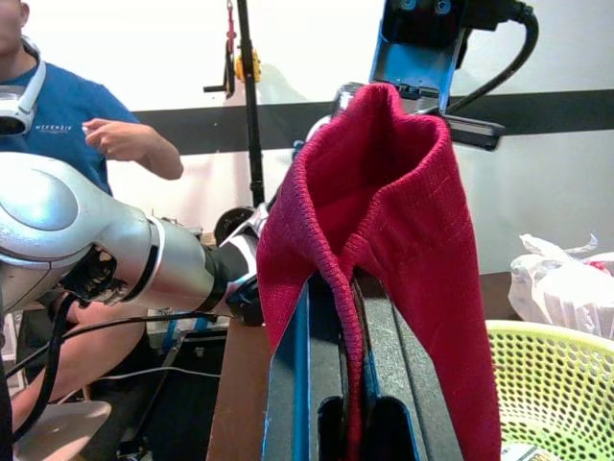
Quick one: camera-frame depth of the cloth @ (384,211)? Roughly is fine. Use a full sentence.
From the lens, the cloth @ (384,211) is about 10 centimeters away.
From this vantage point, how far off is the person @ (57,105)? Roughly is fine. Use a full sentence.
The person @ (57,105) appears at a camera distance of 92 centimeters.
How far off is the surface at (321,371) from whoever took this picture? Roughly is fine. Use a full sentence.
From the look of it, the surface at (321,371) is 7 centimeters from the camera.
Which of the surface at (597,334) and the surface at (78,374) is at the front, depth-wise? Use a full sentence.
Looking at the surface at (597,334) and the surface at (78,374), what sits nearer the lens is the surface at (597,334).
